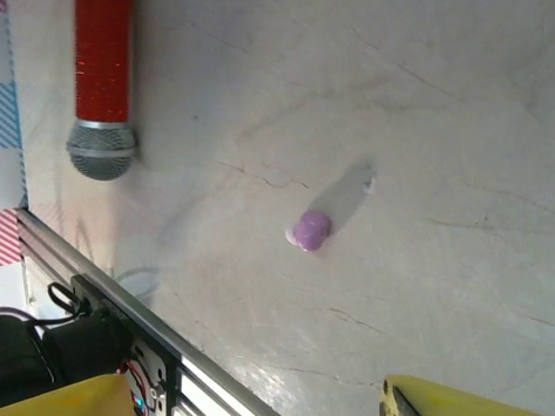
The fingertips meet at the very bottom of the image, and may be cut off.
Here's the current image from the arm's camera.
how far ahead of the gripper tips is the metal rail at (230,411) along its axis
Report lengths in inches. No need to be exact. Around 7 in forward.
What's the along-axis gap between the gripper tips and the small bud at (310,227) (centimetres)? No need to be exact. 14 cm in the pointing direction.
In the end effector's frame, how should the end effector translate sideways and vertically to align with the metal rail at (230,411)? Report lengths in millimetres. You'd move 15 mm to the left and 200 mm down.
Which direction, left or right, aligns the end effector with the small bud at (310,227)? Right.
